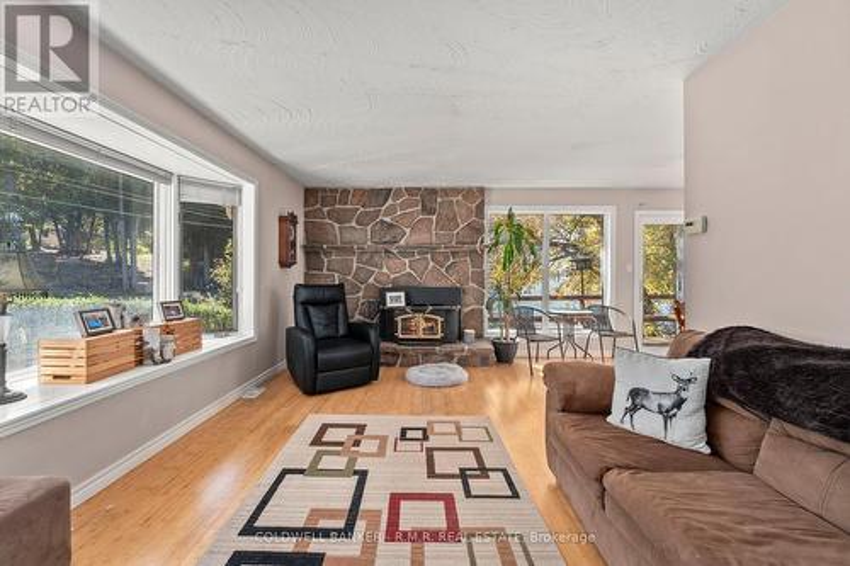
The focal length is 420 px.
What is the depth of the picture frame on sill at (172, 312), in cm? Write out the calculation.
Opposite edges: (160, 311), (185, 311)
Actual size: about 19.5 cm
Size in pixels = 185 - 160 = 25 px
Depth = focal length * actual size / size in pixels = 420 * 19.5 / 25 = 327.6 cm
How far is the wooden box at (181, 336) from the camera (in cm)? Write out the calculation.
Opposite edges: (160, 330), (202, 330)
Actual size: about 32.3 cm
Size in pixels = 202 - 160 = 42 px
Depth = focal length * actual size / size in pixels = 420 * 32.3 / 42 = 323.0 cm
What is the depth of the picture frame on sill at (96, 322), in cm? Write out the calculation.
Opposite edges: (79, 324), (113, 317)
Actual size: about 20.6 cm
Size in pixels = sqrt((113 - 79)^2 + (324 - 317)^2) = 35 px
Depth = focal length * actual size / size in pixels = 420 * 20.6 / 35 = 247.2 cm
